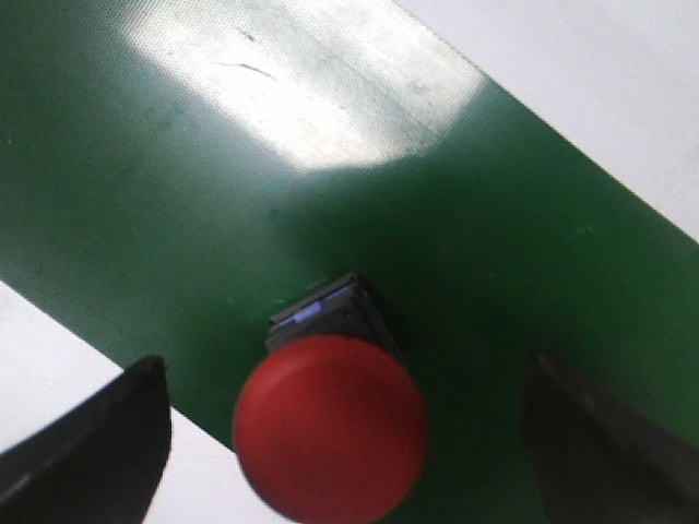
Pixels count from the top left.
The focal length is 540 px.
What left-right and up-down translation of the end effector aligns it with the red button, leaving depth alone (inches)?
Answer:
The offset is 0.2 in to the left and 0.1 in down.
